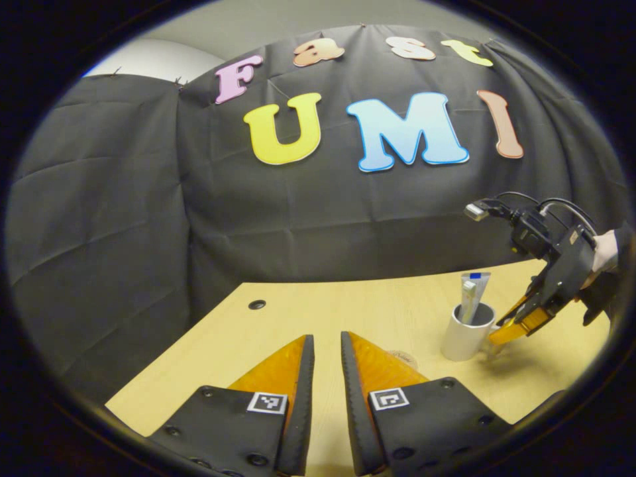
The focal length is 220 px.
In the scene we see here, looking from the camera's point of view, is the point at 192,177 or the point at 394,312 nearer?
the point at 394,312

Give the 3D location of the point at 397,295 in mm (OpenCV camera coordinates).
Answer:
(247, 200, 601)

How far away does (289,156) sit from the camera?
733 mm

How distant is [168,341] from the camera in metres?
0.75

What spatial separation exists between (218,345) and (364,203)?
677 millimetres

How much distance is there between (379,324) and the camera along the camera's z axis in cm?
48.0

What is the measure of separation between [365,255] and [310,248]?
20.5cm

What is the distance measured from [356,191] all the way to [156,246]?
913 mm

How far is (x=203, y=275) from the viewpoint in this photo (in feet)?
3.23

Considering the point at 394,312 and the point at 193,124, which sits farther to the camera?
the point at 193,124

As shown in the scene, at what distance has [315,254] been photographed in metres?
0.79

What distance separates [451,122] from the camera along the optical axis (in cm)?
54.3

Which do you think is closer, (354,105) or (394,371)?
(394,371)

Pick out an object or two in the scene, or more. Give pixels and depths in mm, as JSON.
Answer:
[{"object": "toothpaste", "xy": [473, 295], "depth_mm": 264}, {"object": "cup", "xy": [466, 331], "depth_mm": 271}]

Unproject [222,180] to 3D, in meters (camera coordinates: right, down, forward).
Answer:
(-0.412, -0.287, 0.825)

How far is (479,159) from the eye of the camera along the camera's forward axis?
0.53m

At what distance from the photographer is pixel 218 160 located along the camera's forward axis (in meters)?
0.81

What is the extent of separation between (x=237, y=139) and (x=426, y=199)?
788mm
